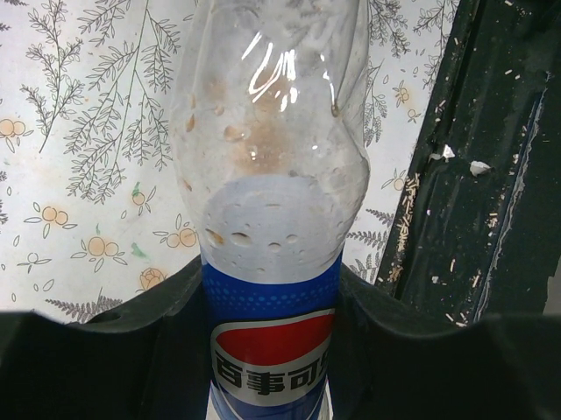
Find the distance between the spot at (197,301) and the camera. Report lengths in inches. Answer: 3.9 inches
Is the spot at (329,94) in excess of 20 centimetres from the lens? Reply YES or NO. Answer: NO
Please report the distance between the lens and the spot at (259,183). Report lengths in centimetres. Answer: 7.1 centimetres
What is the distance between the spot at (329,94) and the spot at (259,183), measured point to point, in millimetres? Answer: 23 millimetres
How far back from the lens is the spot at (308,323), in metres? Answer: 0.091 metres
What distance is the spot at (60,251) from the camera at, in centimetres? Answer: 22.8 centimetres
